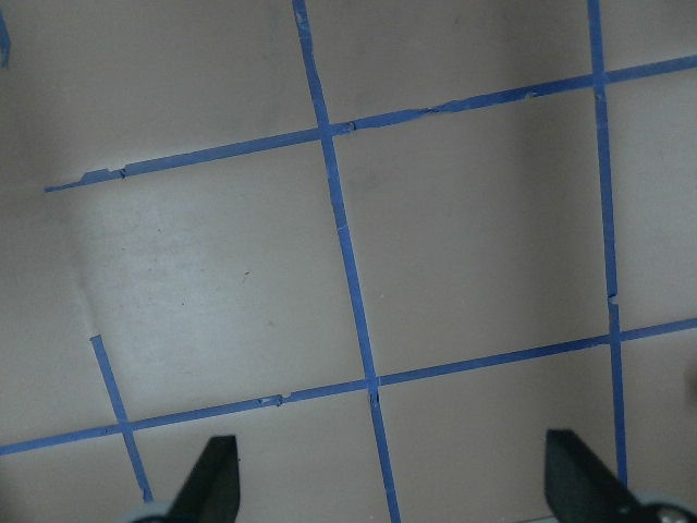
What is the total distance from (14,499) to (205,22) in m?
0.506

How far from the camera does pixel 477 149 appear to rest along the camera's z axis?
17.45 inches

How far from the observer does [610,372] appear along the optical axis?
49.9 centimetres

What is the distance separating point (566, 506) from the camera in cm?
12.9

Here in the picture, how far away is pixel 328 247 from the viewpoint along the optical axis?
461mm

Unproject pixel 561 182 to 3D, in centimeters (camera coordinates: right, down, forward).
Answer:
(18.8, -7.1, 45.2)

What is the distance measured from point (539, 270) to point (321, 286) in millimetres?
203

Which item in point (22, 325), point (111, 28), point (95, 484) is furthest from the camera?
point (95, 484)

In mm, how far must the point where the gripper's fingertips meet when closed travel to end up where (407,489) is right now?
409

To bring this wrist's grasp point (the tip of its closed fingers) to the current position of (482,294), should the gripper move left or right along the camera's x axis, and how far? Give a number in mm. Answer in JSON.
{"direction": "right", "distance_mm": 112}

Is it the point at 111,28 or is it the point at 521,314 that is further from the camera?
the point at 521,314

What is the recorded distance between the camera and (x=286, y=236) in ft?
1.501

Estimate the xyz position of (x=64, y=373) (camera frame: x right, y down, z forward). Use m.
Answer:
(-0.274, 0.107, 0.484)

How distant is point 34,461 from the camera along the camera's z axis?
0.506m

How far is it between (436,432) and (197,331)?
0.255 meters

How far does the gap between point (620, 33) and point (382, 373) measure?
36.5cm

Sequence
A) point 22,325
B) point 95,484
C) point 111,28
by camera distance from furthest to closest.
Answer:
1. point 95,484
2. point 22,325
3. point 111,28

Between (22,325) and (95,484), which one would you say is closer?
(22,325)

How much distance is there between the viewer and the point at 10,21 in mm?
409

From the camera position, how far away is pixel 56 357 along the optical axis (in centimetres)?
47.9

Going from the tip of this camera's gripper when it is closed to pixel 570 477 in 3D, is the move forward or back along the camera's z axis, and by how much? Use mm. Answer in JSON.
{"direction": "back", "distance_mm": 32}

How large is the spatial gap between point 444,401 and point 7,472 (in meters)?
0.447

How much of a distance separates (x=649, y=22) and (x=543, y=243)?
203 mm

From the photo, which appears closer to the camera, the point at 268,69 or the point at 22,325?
the point at 268,69

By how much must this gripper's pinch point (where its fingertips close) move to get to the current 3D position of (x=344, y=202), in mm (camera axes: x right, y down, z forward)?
(-17, -111, 291)

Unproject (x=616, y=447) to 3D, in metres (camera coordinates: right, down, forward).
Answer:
(0.274, 0.191, 0.520)

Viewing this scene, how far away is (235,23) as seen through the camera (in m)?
0.414
